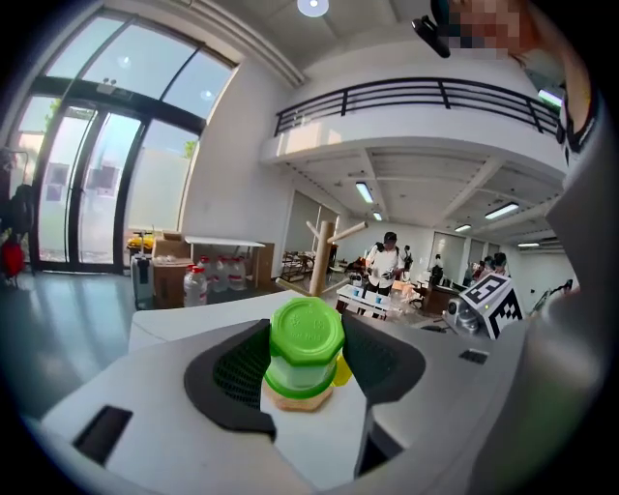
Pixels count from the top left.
Which of the mug tree at pixel (320, 256) or the spot at pixel (283, 226) is the shorter distance from the camera?
the mug tree at pixel (320, 256)
Estimate the camera's range to the green cup at pixel (306, 351).
Approximately 0.07 m.
How far does the spot at pixel (281, 245) lie from the point of view of this shot?
About 3.69 m.
Between the mug tree at pixel (320, 256) and the green cup at pixel (306, 351), how far is it?
Somewhere around 0.16 m.
